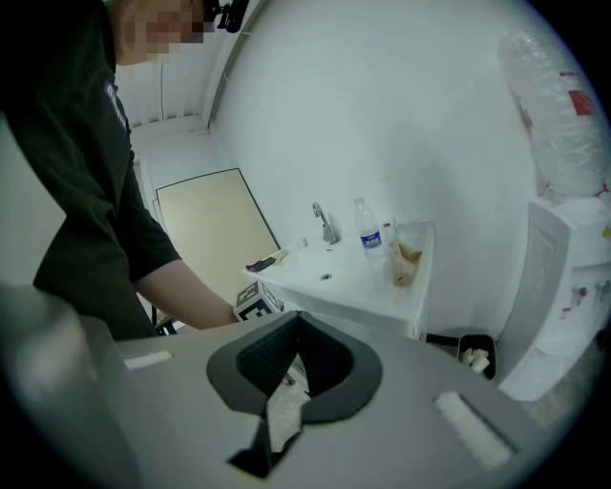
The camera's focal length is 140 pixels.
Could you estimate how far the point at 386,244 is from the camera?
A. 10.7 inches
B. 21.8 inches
B. 21.8 inches
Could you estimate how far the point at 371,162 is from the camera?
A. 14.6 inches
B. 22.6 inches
B. 22.6 inches
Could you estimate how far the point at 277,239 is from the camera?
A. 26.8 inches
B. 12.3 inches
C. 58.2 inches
C. 58.2 inches
